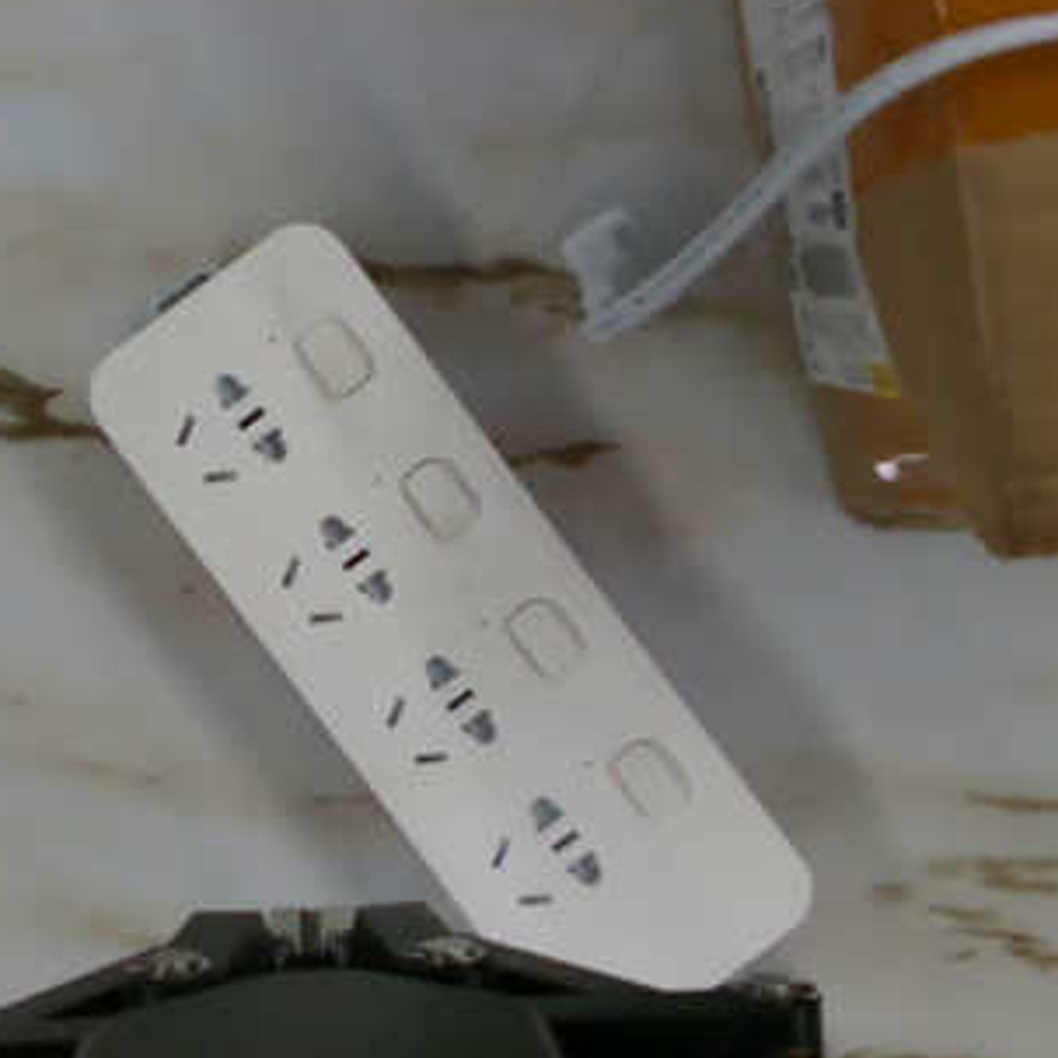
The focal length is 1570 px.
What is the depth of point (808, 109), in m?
0.34
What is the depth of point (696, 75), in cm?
41.2
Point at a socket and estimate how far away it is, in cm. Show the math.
Pixel: (598, 839)
Opposite edges: (330, 728), (568, 551)
Span in pixels = sqrt((568 - 330)**2 + (728 - 551)**2) = 297 px
True span ~ 7.2 cm
Distance from the camera = focal length * true span / span in pixels = 1570 * 7.2 / 297 = 38.1 cm
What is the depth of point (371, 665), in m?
0.38
